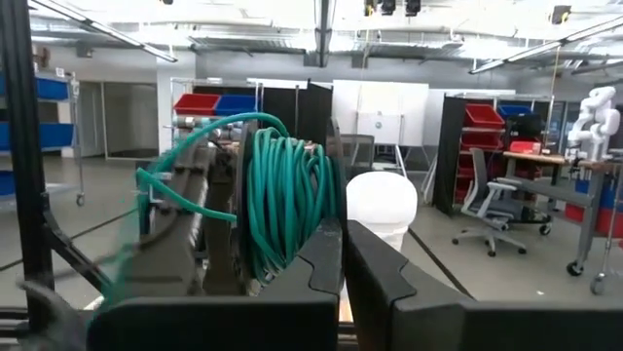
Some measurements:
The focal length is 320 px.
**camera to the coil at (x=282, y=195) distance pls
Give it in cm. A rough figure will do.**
About 12 cm from the camera.

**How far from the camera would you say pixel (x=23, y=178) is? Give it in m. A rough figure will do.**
0.57 m, roughly.

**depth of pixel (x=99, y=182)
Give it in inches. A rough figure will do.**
Pixel (x=99, y=182) sits about 198 in away.

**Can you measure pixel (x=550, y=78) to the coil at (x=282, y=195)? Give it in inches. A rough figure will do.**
Approximately 257 in.

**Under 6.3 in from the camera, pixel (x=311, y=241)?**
Yes

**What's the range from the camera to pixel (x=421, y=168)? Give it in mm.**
4979 mm, roughly.

